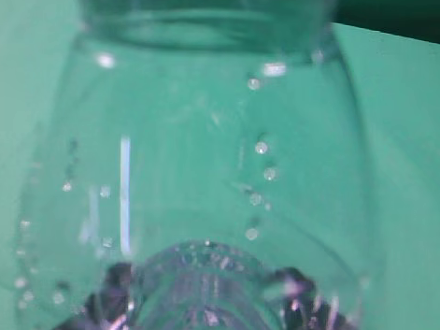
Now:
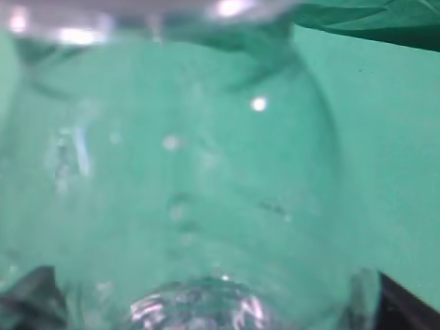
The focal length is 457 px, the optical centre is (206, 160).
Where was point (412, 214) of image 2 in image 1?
[317, 194]
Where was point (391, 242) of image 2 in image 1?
[303, 220]
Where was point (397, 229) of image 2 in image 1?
[307, 208]
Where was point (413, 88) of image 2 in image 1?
[314, 66]
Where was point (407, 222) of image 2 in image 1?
[314, 202]
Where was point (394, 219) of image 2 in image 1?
[304, 199]
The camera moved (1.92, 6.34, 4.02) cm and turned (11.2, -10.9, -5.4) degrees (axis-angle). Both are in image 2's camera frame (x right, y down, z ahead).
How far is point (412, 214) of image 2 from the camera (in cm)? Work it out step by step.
Match in image 1: (317, 194)
Lens distortion: small
Without the rotation = (317, 194) rotated by (-11.2, 10.9, 5.4) degrees = (413, 308)
Shift in y = 308 - 214 = 94 px
Pixels from centre = 308 - 160 = 148 px
Depth = (focal length × move down - pixels from centre × move ahead) / shift = (457 × 6.34 - 148 × 4.02) / 94 = (2897.38 - 594.96) / 94 = 2302.42 / 94 = 24.5 cm
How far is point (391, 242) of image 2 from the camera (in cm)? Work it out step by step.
Match in image 1: (303, 220)
Lens distortion: small
Without the rotation = (303, 220) rotated by (-11.2, 10.9, 5.4) degrees = (395, 336)
Shift in y = 336 - 242 = 94 px
Pixels from centre = 336 - 160 = 176 px
Depth = (focal length × move down - pixels from centre × move ahead) / shift = (457 × 6.34 - 176 × 4.02) / 94 = (2897.38 - 707.52) / 94 = 2189.86 / 94 = 23.3 cm
